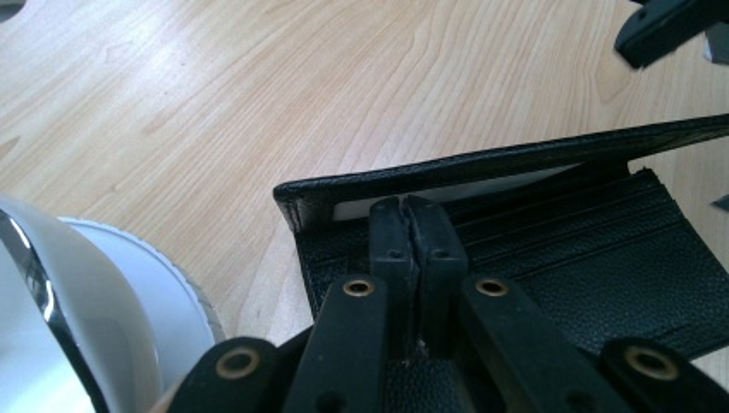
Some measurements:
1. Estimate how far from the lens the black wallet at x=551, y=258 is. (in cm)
17.8
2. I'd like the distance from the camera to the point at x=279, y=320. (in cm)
16.1
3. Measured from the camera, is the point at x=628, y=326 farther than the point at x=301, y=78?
No.
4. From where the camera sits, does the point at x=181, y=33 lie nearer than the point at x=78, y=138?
No.
